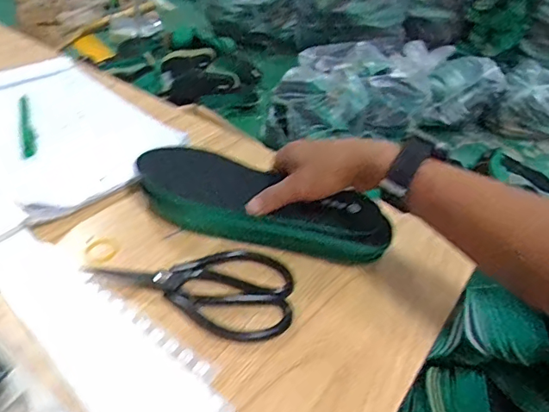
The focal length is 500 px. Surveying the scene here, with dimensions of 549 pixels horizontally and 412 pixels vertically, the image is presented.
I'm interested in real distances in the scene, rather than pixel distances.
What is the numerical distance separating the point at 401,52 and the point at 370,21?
0.220 metres

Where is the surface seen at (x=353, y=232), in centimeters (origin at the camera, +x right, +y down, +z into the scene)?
(7.7, 2.5, 48.5)

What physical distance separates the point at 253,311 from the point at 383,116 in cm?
185.7

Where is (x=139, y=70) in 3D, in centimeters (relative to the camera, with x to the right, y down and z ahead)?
(-65.9, -66.1, 241.3)

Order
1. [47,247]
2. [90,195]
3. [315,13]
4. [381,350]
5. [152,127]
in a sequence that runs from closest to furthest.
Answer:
1. [381,350]
2. [47,247]
3. [90,195]
4. [152,127]
5. [315,13]

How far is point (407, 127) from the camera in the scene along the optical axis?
2342mm

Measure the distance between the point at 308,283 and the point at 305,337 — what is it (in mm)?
60

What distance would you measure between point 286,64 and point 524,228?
2.310 metres

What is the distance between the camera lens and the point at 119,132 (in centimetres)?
62.1

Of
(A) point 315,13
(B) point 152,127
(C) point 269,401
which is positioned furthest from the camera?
(A) point 315,13

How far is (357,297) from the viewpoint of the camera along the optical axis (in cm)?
46.5

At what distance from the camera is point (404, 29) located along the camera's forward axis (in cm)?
247.3

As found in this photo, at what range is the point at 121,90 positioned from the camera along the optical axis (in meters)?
0.716

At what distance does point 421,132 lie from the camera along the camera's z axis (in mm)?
2370

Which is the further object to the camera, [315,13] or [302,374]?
[315,13]

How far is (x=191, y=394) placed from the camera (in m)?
0.374

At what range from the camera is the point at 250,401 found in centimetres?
38.1

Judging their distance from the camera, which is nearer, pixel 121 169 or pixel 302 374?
pixel 302 374

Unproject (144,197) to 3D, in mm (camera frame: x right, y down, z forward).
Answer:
(-141, -9, 536)

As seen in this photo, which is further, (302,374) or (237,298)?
(237,298)

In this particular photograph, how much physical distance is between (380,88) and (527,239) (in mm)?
1838

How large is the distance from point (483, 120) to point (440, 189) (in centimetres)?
211.6

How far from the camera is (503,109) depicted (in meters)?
2.184
